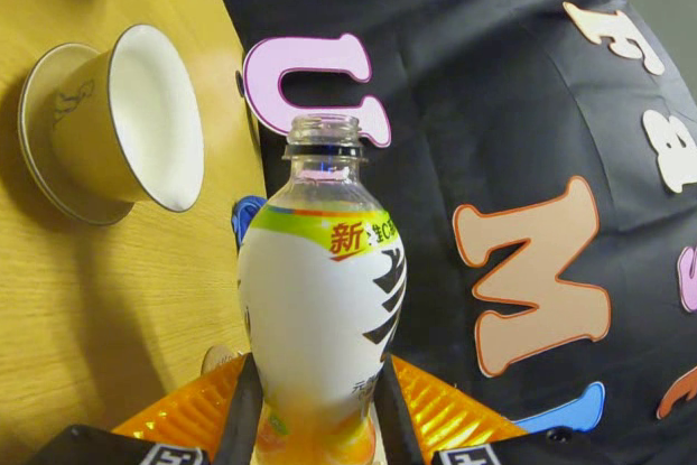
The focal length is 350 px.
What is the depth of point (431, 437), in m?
0.089
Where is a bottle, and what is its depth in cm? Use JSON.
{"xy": [324, 256], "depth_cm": 11.1}
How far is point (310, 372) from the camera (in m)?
0.115
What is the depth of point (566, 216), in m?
0.607
